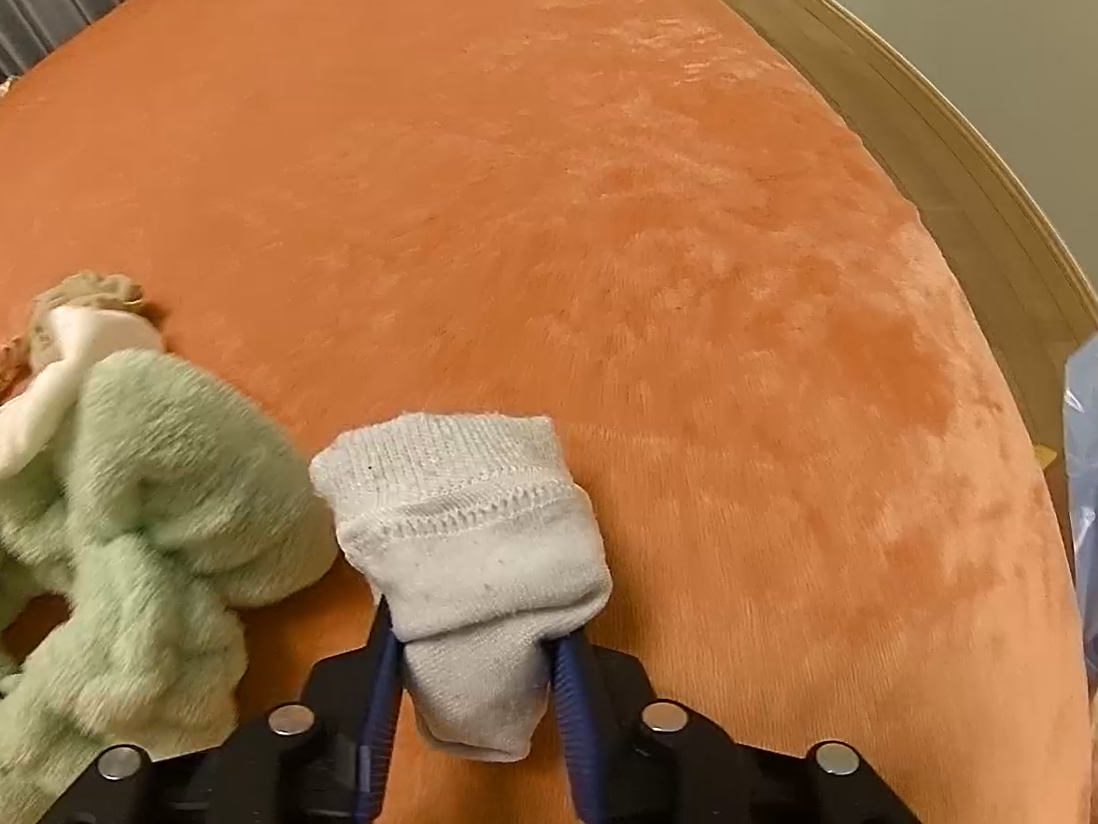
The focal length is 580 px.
What width must the gripper clear to close on the pale grey knit sock at (466, 519)?
A. 8.0cm
B. 4.1cm
-> B. 4.1cm
I'd like the distance from the camera to the pale grey knit sock at (466, 519).
A. 10.3cm
B. 4.3cm
C. 2.8cm
D. 6.6cm
-> A. 10.3cm
Can you estimate how long the pale grey knit sock at (466, 519) is?
A. 6.2cm
B. 3.2cm
C. 12.0cm
D. 23.4cm
-> A. 6.2cm
I want to know how far the pale green scrunchie at (165, 507) is from the camera.
A. 11.3cm
B. 43.7cm
C. 5.8cm
D. 22.2cm
-> A. 11.3cm
